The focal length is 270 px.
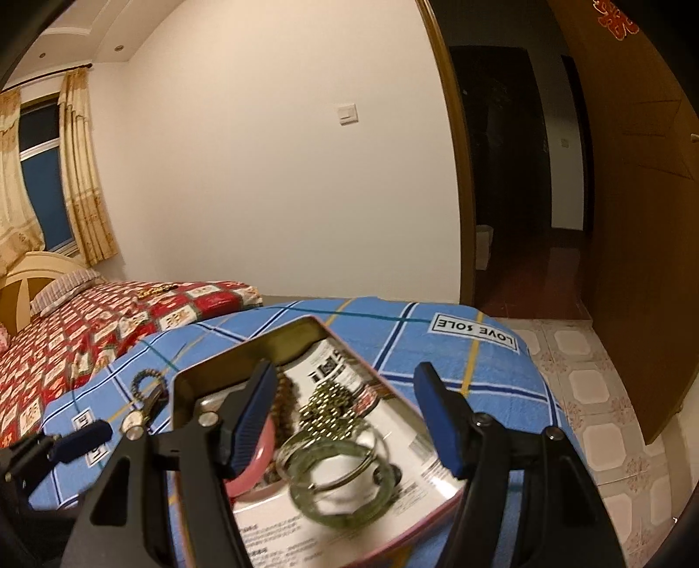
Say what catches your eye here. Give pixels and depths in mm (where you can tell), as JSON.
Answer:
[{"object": "dark doorway", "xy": [515, 174], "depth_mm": 1944}, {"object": "box", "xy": [245, 359], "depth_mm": 231}, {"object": "green bangle", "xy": [344, 485]}, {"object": "wooden door", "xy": [647, 218]}]

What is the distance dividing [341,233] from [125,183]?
1.97 m

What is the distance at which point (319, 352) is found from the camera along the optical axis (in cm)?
25.1

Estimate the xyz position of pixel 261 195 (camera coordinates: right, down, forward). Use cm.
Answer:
(-43.6, -56.0, 134.7)

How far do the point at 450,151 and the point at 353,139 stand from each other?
0.43 meters

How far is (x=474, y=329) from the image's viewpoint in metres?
0.24

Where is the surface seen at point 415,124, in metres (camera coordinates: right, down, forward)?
(0.308, -0.724, 0.917)

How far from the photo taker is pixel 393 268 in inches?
50.54

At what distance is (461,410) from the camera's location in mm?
78

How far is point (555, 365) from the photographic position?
0.83m

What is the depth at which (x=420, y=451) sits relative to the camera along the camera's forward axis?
0.471 ft

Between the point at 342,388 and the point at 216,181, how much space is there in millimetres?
1616

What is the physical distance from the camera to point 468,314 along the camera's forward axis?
0.868ft

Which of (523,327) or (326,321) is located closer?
(326,321)

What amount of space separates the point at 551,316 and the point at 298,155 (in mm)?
1578

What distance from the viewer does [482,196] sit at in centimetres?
218.9

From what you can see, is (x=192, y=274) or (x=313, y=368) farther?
(x=192, y=274)

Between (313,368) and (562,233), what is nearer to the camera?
(313,368)
